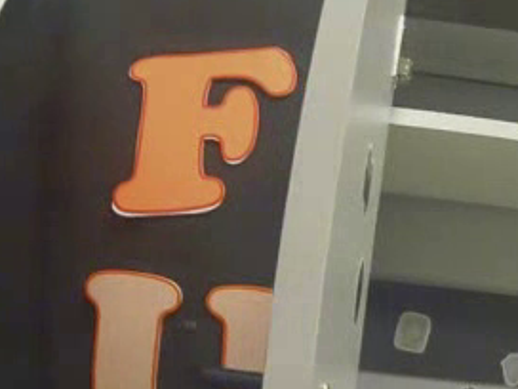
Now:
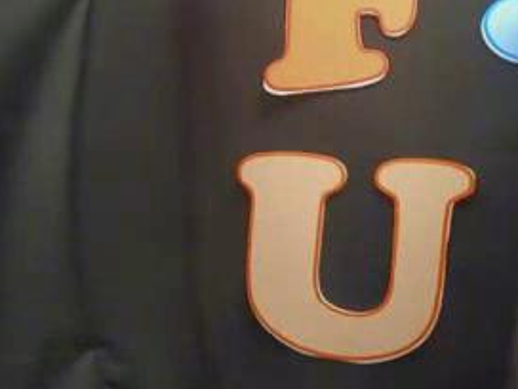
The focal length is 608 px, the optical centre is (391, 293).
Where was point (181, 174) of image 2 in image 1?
[37, 279]
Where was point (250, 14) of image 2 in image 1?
[109, 125]
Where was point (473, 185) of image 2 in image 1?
hidden
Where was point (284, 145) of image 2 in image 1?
[128, 265]
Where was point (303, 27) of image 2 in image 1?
[152, 149]
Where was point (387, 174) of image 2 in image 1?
[218, 298]
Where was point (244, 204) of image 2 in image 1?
[91, 318]
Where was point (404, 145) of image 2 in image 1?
[234, 272]
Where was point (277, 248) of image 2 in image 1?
[119, 360]
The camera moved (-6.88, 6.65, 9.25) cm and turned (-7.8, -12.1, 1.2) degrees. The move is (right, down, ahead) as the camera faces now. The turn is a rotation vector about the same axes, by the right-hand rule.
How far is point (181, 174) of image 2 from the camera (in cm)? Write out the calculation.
Same point in image 1: (37, 279)
Lens distortion: too large to triangulate
Estimated depth ≈ 90.6 cm
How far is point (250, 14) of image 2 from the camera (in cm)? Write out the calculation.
Same point in image 1: (109, 125)
Lens distortion: too large to triangulate
Estimated depth ≈ 86.6 cm
